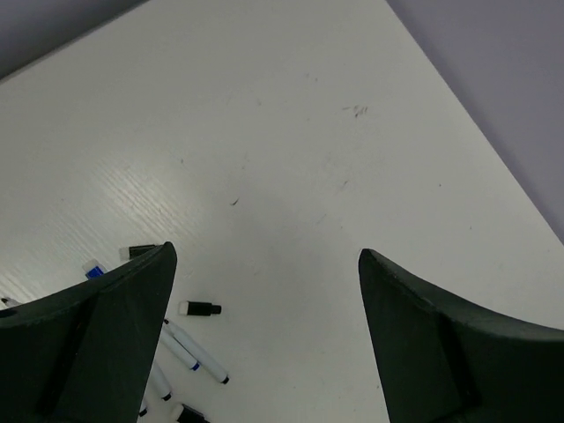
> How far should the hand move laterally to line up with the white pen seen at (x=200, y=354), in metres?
0.074 m to the left.
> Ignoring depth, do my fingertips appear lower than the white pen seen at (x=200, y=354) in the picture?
No.
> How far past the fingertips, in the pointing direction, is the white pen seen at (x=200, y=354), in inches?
1.0 in.
